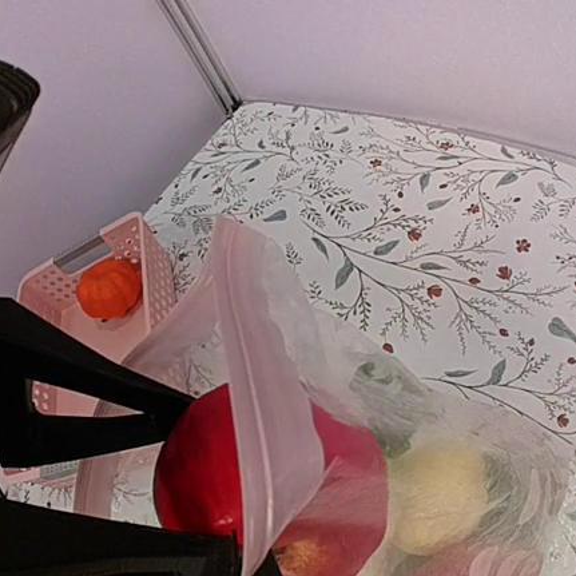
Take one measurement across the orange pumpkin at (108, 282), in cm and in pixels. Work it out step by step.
Real span ~ 7.5 cm
Edge pixels: (108, 258), (108, 318)
Span in pixels = 318 - 258 = 60 px
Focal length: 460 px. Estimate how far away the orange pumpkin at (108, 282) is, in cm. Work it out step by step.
Distance from the camera = focal length * real span / span in pixels = 460 * 7.5 / 60 = 57.5 cm
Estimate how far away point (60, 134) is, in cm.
58.1
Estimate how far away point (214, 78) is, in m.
0.71
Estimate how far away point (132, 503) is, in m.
0.44
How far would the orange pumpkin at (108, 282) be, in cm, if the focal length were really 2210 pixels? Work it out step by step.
Distance from the camera = focal length * real span / span in pixels = 2210 * 7.5 / 60 = 276.2 cm
